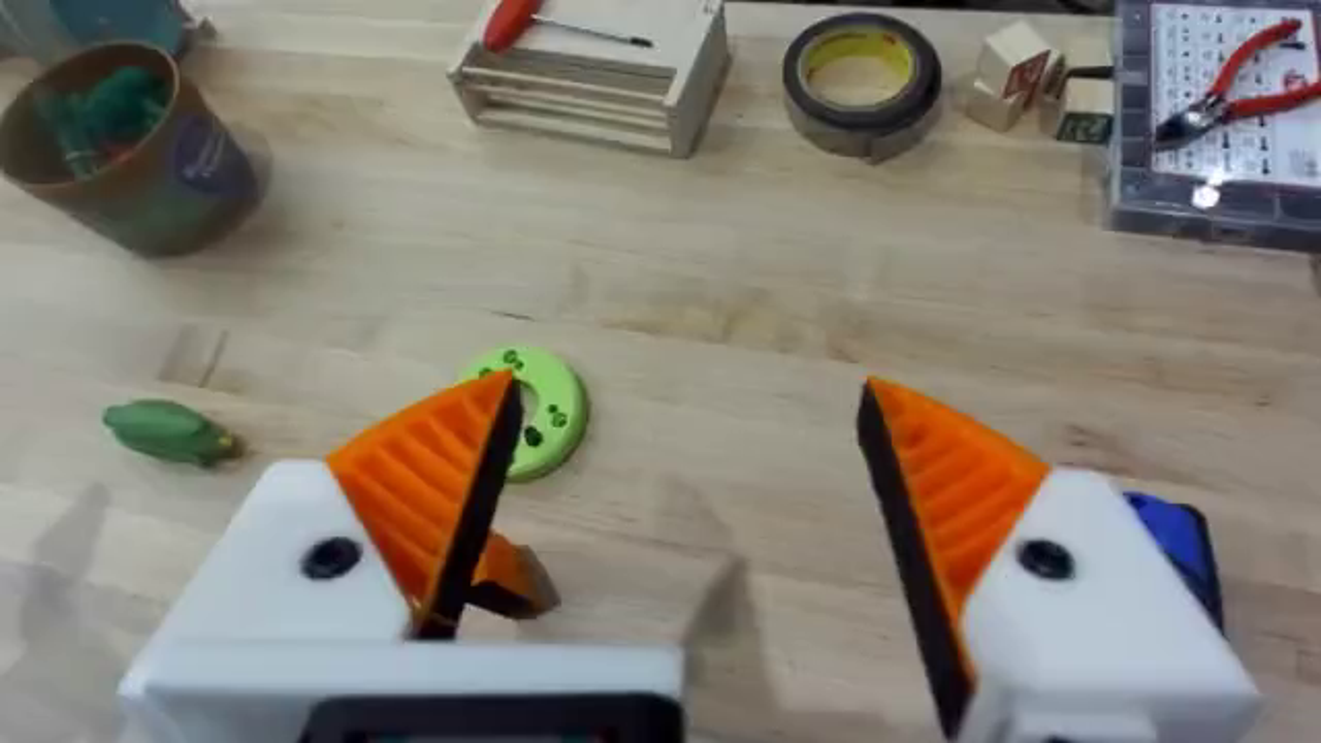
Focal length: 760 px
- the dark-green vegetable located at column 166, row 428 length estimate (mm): 88
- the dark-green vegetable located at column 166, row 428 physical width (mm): 37
